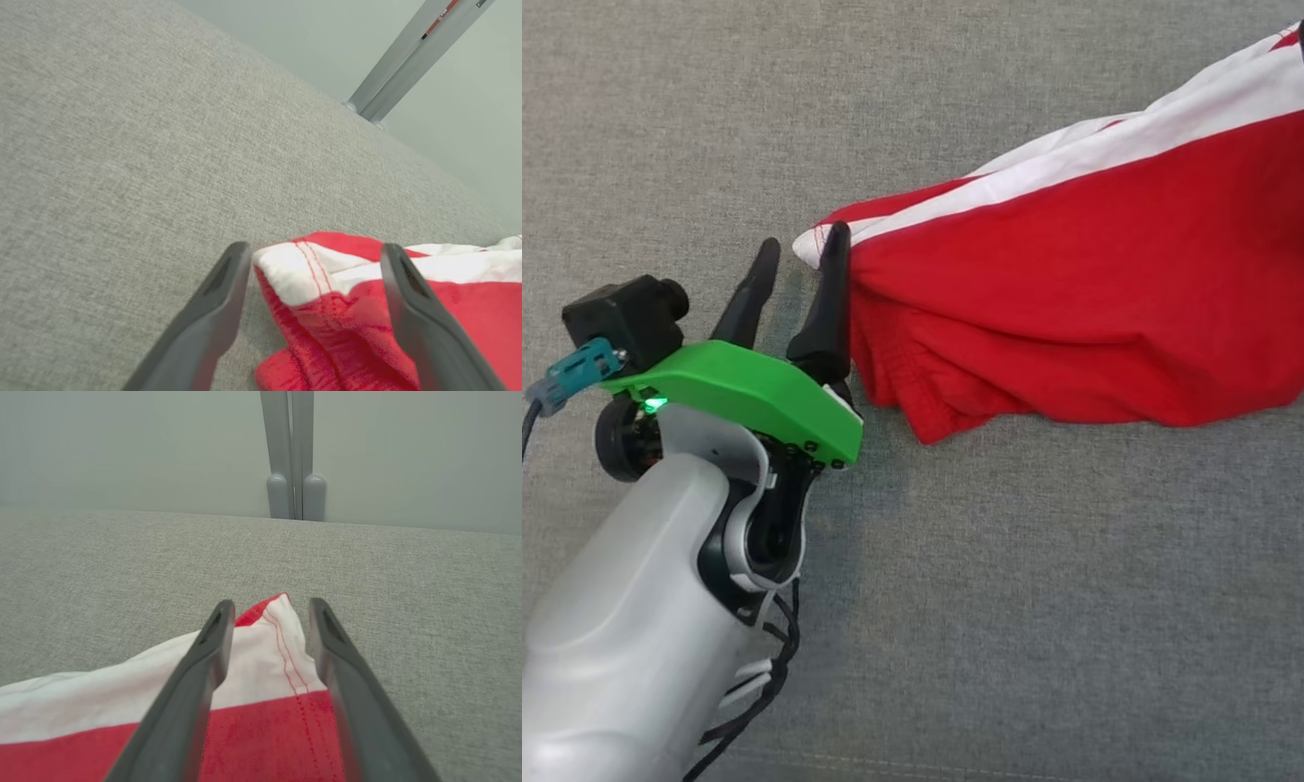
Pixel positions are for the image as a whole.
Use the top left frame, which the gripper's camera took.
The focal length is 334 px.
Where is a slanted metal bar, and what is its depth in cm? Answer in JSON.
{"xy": [415, 56], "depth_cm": 52.7}
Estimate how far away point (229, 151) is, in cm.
17.6
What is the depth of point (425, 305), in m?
0.08
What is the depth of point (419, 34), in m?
0.50
